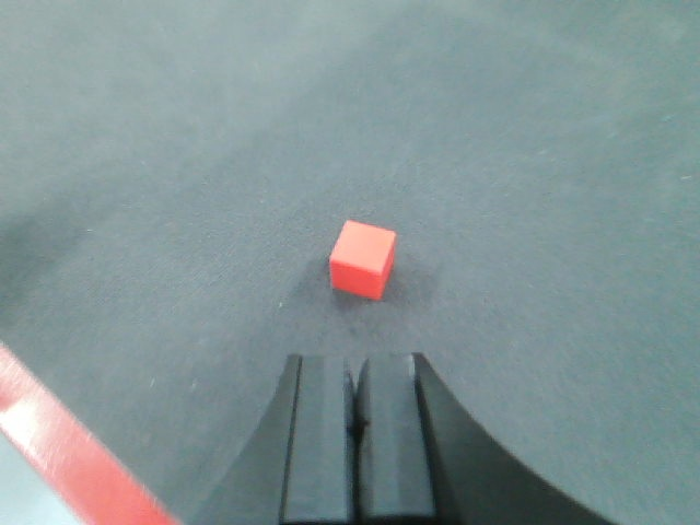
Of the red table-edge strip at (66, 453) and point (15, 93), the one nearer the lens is the red table-edge strip at (66, 453).
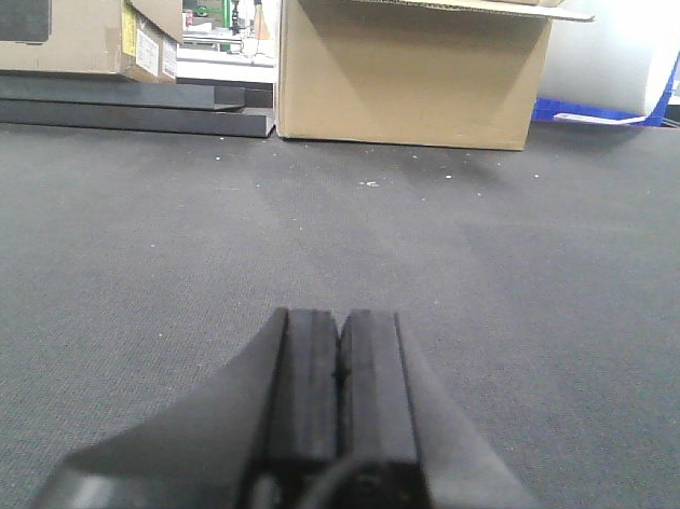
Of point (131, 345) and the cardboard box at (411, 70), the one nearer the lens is point (131, 345).
